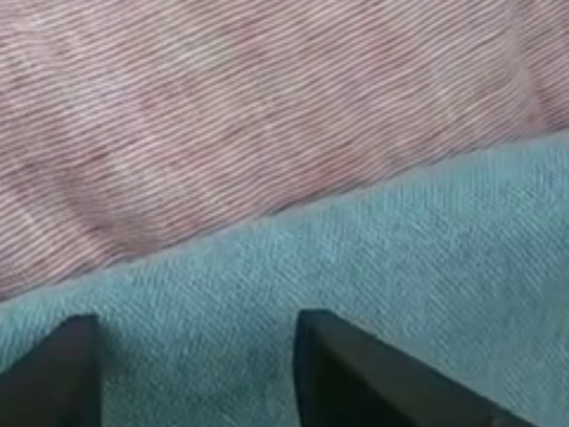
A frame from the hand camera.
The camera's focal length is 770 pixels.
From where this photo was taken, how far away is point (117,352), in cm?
Depth: 10.9 cm.
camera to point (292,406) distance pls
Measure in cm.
12.3 cm, roughly.
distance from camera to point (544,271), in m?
Close to 0.130 m.
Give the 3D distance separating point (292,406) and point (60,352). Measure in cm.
Somewhere around 4.5 cm.
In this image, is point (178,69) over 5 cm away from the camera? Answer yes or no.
yes
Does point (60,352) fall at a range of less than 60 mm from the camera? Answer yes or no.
no
